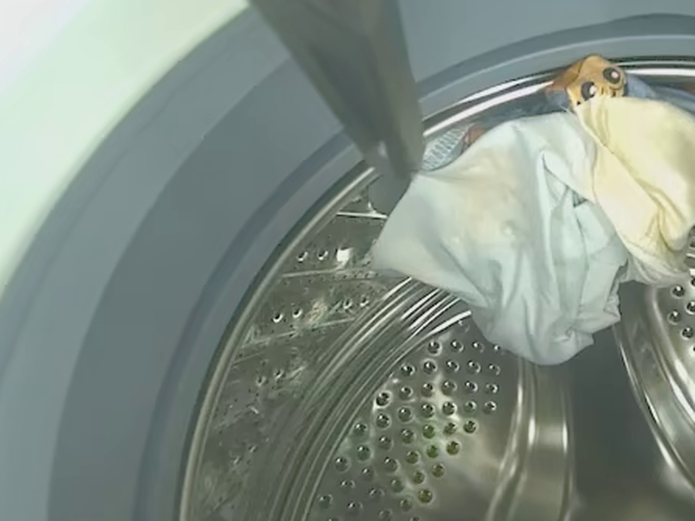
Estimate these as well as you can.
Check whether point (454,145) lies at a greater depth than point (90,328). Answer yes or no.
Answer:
yes
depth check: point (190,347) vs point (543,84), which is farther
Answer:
point (543,84)
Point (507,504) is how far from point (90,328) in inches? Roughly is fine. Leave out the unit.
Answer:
12
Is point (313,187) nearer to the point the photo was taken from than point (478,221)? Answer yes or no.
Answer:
yes
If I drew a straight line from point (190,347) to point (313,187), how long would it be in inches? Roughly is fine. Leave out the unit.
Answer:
3
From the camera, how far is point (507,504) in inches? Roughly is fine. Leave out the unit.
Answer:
17
